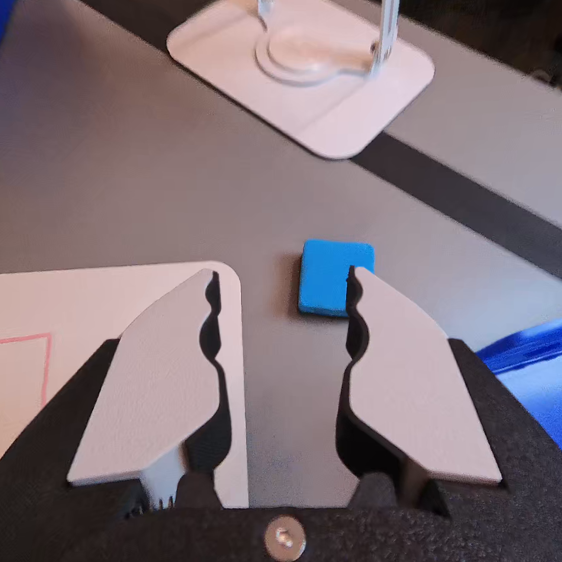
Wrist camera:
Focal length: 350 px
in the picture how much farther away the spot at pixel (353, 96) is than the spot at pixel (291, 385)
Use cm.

about 10.2 centimetres

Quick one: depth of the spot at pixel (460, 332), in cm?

about 23.9 centimetres

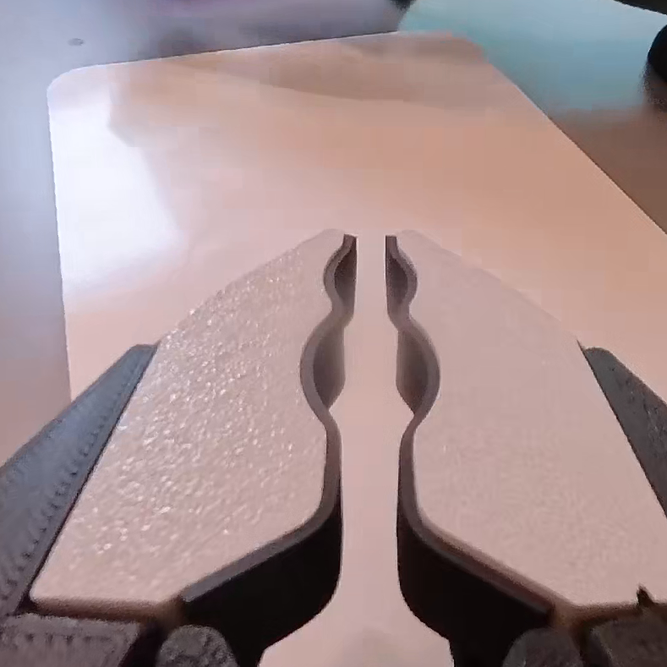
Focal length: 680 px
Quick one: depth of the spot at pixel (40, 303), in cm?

about 24.2 centimetres

